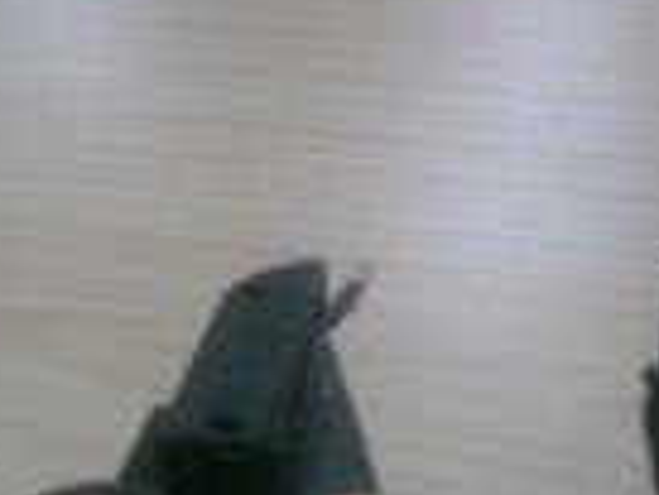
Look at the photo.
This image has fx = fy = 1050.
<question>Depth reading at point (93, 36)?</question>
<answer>~385 mm</answer>
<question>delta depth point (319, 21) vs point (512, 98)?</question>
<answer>~59 mm</answer>
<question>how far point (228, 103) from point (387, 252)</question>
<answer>~98 mm</answer>
